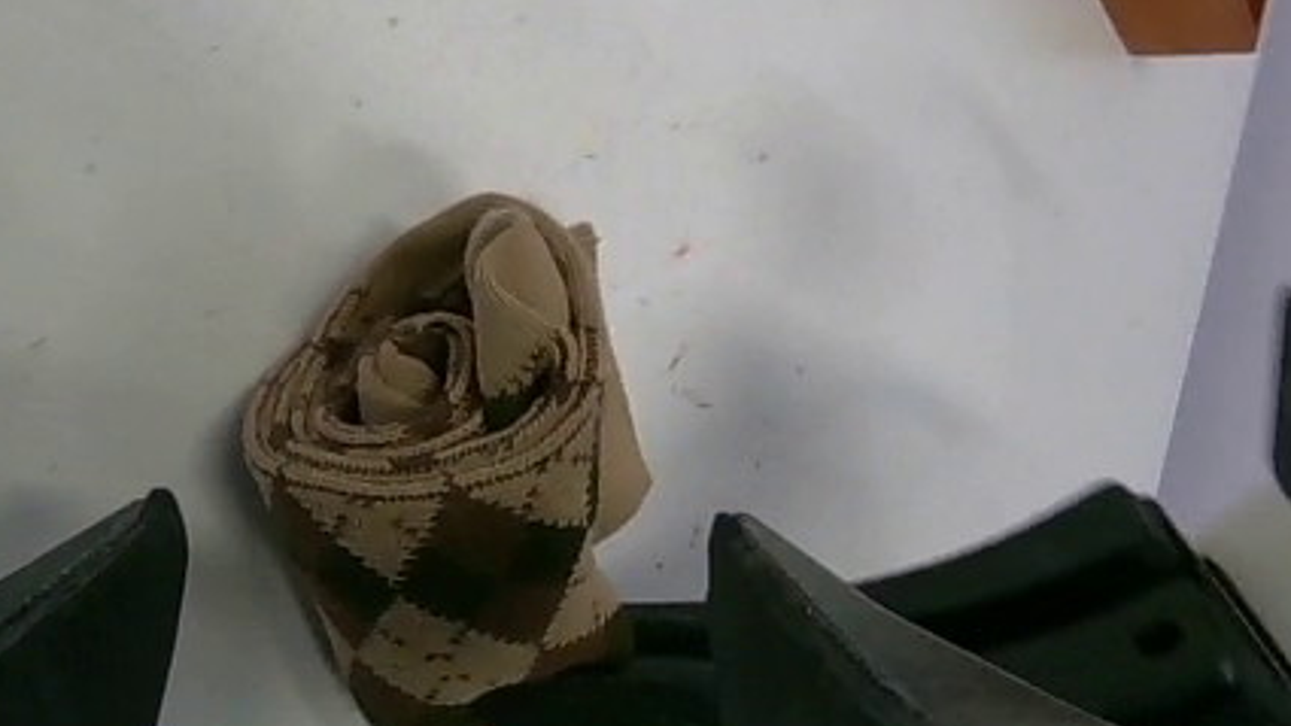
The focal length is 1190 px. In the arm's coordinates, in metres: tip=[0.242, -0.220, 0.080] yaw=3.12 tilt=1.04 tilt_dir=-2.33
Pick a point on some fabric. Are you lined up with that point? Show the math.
Fabric: at (445, 457)
Where the gripper would land, going straight down: (134, 440)
Error right in the picture ≈ 0.020 m
Error up in the picture ≈ 0.002 m
Picture right, in the arm's axes = (cos(yaw), sin(yaw)) = (cos(3.12), sin(3.12)) = (-1.000, 0.022)
Picture up, in the arm's axes = (-sin(yaw), cos(yaw)) = (-0.022, -1.000)
Move = error right × picture right + error up × picture up = 0.020 × (-1.000, 0.022) + 0.002 × (-0.022, -1.000) = (-0.020, -0.002) m
Target = tip + move = (0.242, -0.220) + (-0.020, -0.002) = (0.222, -0.222) m
Length of the move = √((-0.020)² + (-0.002)²) = 0.02010 m
Lined up (within 0.02 m)? 0.02010 ≥ 0.02, so no
